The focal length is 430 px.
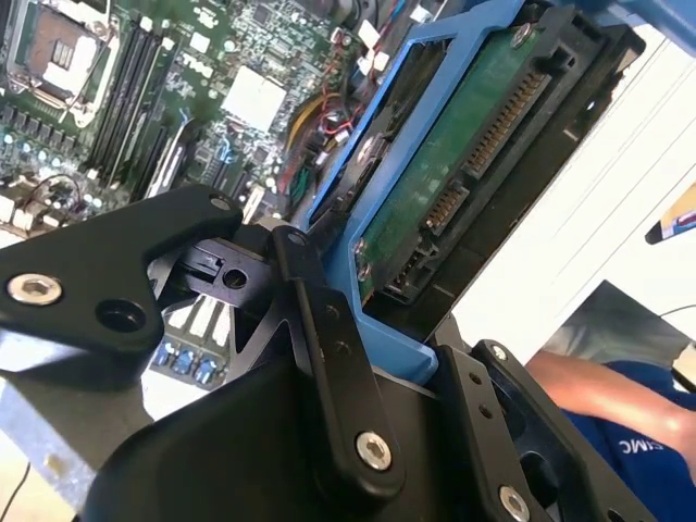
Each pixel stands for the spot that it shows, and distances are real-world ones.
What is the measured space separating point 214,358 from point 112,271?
1.077ft

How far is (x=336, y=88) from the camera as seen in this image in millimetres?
346

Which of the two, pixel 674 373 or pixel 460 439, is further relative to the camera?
pixel 674 373

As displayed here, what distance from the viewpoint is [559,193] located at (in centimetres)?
48.0

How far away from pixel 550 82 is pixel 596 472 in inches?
3.39

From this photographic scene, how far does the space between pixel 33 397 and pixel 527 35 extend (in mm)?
123

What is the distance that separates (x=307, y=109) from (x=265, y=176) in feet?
0.338

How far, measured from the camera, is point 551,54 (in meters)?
0.095

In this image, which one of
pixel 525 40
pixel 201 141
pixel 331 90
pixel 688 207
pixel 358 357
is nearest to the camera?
pixel 358 357

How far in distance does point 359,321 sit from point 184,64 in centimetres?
36.0

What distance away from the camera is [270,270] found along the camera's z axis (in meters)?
0.109

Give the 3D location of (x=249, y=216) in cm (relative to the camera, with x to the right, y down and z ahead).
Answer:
(-9.6, -4.1, 42.7)

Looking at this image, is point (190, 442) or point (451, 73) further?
point (451, 73)

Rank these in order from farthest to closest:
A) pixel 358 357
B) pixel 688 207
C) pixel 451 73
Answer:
1. pixel 688 207
2. pixel 451 73
3. pixel 358 357

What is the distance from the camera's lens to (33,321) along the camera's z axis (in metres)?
0.061

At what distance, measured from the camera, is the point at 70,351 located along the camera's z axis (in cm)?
6.1

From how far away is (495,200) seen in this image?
0.106 m

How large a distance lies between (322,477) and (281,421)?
1.2 cm

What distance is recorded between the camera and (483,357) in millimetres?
121

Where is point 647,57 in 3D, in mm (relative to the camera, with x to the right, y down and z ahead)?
(296, -198, 418)

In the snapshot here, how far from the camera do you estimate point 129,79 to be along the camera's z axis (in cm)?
37.4

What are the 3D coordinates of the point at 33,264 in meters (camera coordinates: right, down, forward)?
(-0.050, 0.001, 0.068)

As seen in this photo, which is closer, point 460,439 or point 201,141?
point 460,439
